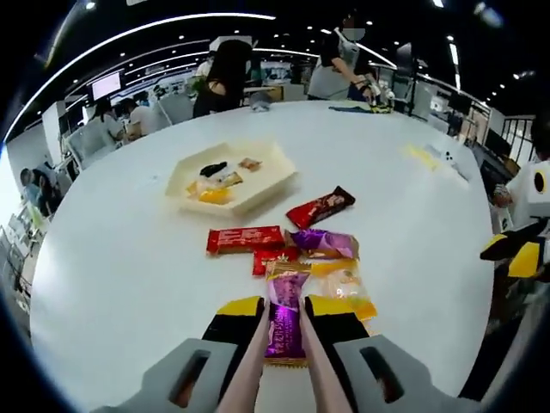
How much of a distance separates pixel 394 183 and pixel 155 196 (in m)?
0.446

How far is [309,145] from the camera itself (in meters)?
0.415

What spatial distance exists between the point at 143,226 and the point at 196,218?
0.303 ft

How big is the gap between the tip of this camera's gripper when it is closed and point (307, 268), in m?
0.033

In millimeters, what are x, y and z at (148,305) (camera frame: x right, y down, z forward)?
(-138, 97, 135)

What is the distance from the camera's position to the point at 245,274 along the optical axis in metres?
0.173

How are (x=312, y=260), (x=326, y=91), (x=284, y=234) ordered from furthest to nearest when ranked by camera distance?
(x=326, y=91) → (x=284, y=234) → (x=312, y=260)

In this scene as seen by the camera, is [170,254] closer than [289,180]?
Yes

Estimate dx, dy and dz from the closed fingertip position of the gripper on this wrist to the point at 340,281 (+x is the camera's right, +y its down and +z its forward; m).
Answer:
(0.056, 0.011, 0.022)

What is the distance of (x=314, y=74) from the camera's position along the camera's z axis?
1.143 m

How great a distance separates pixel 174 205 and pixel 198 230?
0.266ft

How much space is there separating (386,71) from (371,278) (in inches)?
240.66

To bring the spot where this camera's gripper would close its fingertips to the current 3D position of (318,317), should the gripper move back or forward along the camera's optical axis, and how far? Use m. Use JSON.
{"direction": "back", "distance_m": 0.049}

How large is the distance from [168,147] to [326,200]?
1.642 ft

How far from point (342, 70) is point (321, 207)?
121.4 cm

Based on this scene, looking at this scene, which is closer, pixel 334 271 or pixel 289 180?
pixel 334 271

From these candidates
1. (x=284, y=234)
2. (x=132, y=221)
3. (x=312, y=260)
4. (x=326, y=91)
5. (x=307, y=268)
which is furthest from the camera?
(x=326, y=91)

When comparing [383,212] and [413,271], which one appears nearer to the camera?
[413,271]

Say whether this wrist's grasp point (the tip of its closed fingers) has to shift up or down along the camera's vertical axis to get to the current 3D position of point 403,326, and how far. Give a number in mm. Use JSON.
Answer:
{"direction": "down", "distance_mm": 59}

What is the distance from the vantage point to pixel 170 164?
0.367m

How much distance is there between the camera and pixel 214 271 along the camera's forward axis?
174 millimetres

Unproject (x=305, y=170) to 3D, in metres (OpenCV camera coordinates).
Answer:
(0.046, -0.075, 0.323)

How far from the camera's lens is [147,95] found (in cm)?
338.4

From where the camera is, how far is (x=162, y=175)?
0.330 m

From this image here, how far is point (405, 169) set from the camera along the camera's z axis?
1.149 ft

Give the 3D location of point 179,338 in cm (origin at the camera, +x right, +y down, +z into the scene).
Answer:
(-9.1, 11.4, 11.6)

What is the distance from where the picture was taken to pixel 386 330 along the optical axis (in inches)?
4.72
